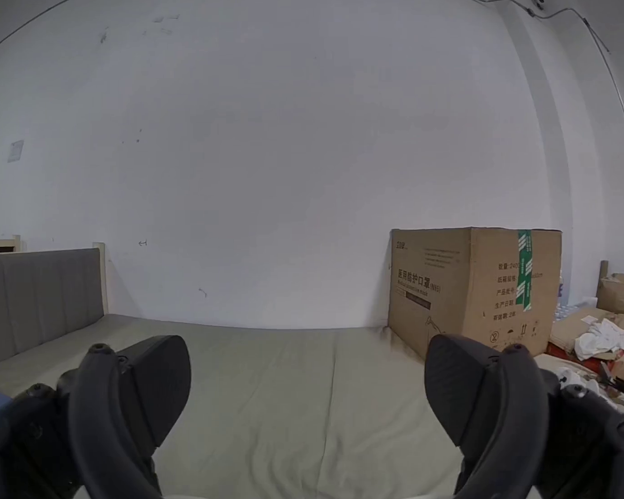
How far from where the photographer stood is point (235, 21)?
1.087 m

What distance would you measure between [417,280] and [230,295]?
0.850 meters

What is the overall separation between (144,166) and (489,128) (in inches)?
81.86

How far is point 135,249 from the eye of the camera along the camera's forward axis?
1.123 meters

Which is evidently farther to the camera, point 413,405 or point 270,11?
point 270,11

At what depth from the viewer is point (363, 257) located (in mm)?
1256

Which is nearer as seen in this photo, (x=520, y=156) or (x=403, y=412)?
(x=403, y=412)

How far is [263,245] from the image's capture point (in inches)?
47.07

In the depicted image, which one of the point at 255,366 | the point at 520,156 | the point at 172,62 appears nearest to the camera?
the point at 255,366

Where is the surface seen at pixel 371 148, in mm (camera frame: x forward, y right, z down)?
(1221, 308, -509)

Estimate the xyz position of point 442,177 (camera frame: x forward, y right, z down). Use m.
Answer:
(1.274, 0.729, -0.387)

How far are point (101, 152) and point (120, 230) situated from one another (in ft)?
1.577

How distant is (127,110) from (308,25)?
1185 millimetres

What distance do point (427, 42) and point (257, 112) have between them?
49.40 inches

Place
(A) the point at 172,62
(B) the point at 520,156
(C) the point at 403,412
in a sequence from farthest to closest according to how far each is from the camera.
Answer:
1. (B) the point at 520,156
2. (A) the point at 172,62
3. (C) the point at 403,412

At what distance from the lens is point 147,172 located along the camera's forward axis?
110.4 cm

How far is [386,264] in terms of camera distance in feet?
4.175

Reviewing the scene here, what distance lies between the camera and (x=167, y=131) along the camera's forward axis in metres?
1.100

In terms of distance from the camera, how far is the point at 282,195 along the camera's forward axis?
1190mm

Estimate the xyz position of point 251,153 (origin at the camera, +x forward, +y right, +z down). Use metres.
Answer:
(1.159, -0.292, -0.459)

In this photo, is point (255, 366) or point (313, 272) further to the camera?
point (313, 272)

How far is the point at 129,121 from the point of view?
41.98 inches

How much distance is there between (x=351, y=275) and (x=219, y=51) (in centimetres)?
143.5
